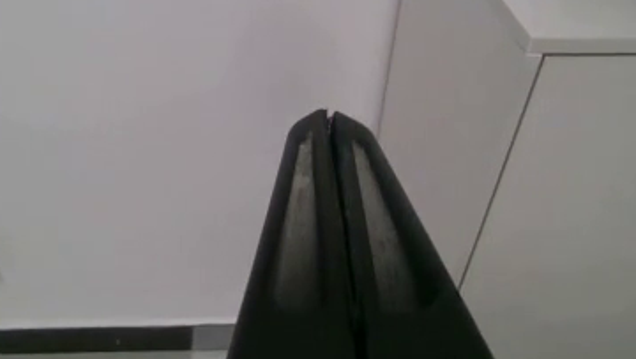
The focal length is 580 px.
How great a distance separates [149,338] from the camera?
996 millimetres

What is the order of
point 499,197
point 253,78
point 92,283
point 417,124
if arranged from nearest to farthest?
point 499,197 < point 417,124 < point 253,78 < point 92,283

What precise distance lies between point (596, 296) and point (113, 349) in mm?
796

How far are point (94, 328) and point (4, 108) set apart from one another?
45.2 cm

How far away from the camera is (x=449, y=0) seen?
46.1 cm

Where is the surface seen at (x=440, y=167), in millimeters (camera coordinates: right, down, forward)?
(103, -11, 500)

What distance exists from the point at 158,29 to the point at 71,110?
15.7 centimetres

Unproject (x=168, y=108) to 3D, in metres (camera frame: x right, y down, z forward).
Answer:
(-0.180, -0.085, 0.684)

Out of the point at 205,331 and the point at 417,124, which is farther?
the point at 205,331

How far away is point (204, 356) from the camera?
1028mm

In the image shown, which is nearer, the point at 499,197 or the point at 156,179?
the point at 499,197

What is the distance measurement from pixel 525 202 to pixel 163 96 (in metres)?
0.432

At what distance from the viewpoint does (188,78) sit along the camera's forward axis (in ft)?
2.162

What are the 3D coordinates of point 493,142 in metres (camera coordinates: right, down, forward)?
(0.115, -0.025, 0.392)

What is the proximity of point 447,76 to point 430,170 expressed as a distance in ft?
0.301

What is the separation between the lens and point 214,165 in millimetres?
751

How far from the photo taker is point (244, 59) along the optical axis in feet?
2.120

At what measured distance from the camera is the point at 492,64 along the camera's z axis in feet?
1.265

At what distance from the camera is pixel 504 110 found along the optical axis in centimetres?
37.3

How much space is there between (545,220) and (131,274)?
2.162 feet

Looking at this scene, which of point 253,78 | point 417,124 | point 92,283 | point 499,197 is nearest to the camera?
point 499,197

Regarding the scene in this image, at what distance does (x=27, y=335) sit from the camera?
963 millimetres

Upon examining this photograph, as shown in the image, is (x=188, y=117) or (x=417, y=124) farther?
(x=188, y=117)
